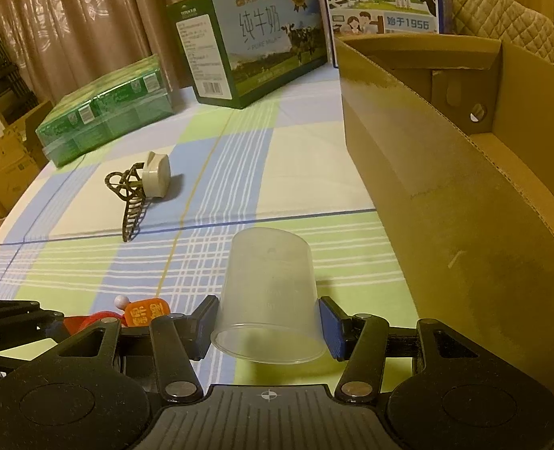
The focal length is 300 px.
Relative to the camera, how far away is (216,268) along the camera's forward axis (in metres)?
0.240

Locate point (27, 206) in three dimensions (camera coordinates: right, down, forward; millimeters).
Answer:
(-445, -36, 400)

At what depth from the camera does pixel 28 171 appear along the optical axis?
0.879m

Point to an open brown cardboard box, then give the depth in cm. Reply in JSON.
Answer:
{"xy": [450, 178], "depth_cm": 10.4}

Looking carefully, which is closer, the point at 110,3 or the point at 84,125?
the point at 84,125

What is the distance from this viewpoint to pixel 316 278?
0.711 ft

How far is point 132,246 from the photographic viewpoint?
0.911ft

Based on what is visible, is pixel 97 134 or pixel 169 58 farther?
pixel 169 58

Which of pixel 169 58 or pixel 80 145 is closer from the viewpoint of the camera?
pixel 80 145

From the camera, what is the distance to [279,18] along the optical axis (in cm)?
43.1

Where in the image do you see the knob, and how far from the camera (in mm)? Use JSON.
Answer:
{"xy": [157, 174], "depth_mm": 297}

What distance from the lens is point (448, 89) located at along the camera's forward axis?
0.873ft

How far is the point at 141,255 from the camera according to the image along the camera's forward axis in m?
0.265

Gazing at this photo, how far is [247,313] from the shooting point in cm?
11.9

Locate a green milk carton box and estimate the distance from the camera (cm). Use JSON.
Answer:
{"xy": [253, 45], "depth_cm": 42.0}

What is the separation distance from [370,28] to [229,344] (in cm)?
54.3

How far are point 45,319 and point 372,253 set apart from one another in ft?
0.805

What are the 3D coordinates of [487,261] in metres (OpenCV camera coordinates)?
(0.074, 0.012, 0.086)

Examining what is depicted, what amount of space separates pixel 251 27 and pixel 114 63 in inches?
51.36

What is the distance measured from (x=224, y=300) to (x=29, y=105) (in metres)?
2.107

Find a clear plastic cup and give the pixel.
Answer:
(269, 294)
